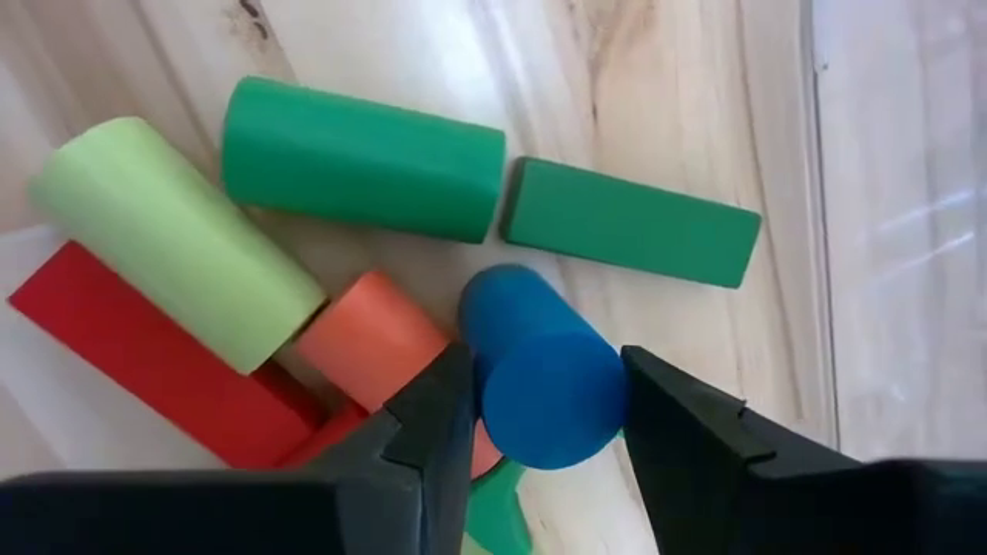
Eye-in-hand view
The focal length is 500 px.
<question>The pale green cylinder located at (121,190) would end up on which side, left or right, if the picture were turned through 360°?</question>
<answer>left</answer>
<question>Seen from the camera, in which direction would pushing the pale green cylinder located at (121,190) sideways never bring it nearer to the green bar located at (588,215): right or left?</question>
<answer>left</answer>
<question>Suppose the gripper picks items starting from the bottom of the frame and working up. Which of the pale green cylinder located at (121,190) or the blue cylinder located at (549,367) does it pick second?</question>
<answer>the pale green cylinder</answer>
